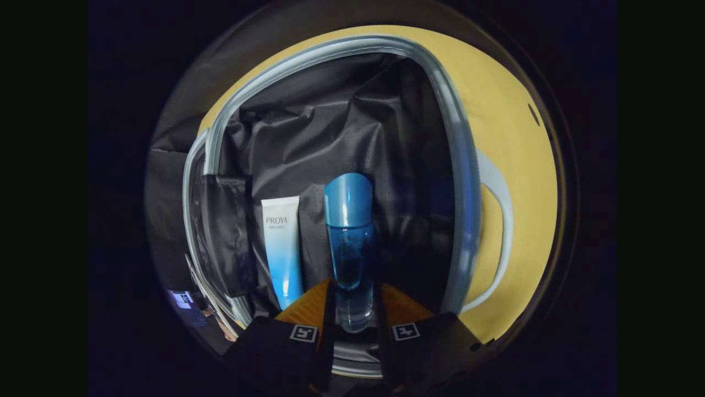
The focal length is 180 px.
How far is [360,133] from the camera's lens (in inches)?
6.17

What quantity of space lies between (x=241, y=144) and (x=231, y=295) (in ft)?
0.763

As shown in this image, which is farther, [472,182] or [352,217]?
[352,217]

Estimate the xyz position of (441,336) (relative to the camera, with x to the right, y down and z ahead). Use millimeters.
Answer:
(44, 65, 58)

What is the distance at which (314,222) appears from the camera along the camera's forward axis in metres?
0.173

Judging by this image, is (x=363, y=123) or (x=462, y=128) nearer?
(x=462, y=128)

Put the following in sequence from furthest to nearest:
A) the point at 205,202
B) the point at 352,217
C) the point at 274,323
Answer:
the point at 205,202 > the point at 352,217 > the point at 274,323

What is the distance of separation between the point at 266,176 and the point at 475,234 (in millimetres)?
207

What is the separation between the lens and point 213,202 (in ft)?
0.564

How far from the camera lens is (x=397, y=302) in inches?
4.15

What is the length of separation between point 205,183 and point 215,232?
0.069 metres

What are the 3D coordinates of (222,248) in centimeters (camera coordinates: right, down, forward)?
(-15.4, 4.6, 17.9)

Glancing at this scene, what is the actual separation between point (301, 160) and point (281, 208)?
6.0cm

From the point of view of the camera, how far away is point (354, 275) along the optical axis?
0.128 metres

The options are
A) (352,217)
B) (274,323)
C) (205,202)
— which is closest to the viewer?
(274,323)

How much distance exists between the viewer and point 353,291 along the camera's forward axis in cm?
12.8

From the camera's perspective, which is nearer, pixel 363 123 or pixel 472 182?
pixel 472 182

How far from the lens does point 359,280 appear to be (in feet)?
0.420

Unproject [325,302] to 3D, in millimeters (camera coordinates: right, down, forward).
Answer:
(-16, 68, 109)

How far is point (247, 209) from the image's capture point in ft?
0.649

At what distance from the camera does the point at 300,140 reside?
177 millimetres

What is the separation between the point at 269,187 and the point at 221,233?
89 millimetres

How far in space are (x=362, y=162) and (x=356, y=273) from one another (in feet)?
0.347
